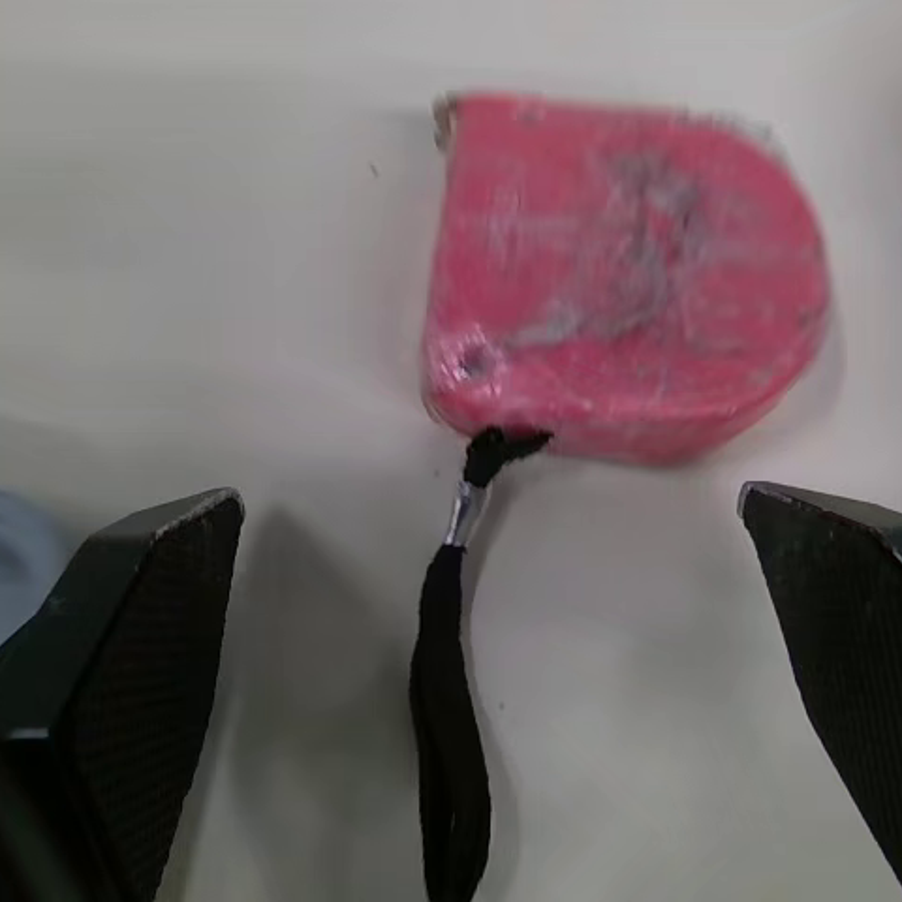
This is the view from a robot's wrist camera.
object width the pink tape measure located at <624, 280> (cm): 5.7
the pink tape measure located at <624, 280> camera depth (cm): 10.5
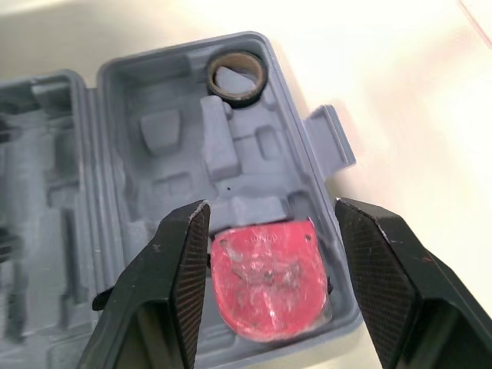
object width the tape measure located at <268, 277> (cm): 5.7
the tape measure located at <268, 277> camera depth (cm): 15.3
